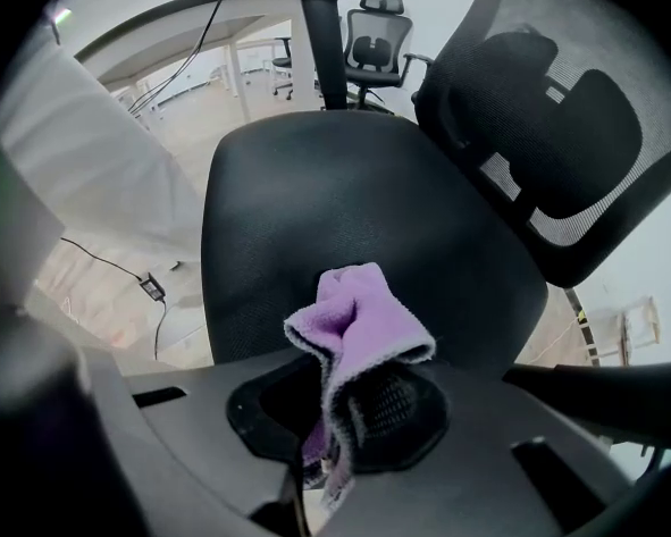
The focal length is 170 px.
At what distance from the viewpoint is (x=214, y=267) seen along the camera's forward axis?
160 mm

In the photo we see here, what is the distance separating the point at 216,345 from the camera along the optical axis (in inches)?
5.32

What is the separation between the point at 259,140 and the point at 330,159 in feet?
0.403

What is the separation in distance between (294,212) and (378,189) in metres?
0.110

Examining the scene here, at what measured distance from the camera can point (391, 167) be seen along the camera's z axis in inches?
8.68

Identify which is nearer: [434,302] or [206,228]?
[434,302]

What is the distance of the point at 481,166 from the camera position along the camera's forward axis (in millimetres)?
235

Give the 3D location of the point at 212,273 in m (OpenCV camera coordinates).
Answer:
(-0.127, 0.006, 0.159)

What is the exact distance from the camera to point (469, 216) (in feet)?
0.657

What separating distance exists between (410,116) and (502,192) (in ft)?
5.031

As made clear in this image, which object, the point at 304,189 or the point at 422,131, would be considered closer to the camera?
the point at 304,189

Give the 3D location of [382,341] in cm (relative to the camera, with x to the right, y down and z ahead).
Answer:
(2.2, 3.5, 7.6)

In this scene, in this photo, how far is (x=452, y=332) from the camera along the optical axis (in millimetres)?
144

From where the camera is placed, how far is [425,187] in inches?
8.39

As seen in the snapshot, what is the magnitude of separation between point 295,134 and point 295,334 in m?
0.284

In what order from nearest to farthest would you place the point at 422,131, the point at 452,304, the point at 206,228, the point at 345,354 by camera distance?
1. the point at 345,354
2. the point at 452,304
3. the point at 206,228
4. the point at 422,131

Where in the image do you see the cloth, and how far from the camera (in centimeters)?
(365, 318), 9.3 centimeters

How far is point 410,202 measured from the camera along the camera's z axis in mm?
198

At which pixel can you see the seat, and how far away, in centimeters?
[358, 186], 19.8 centimeters
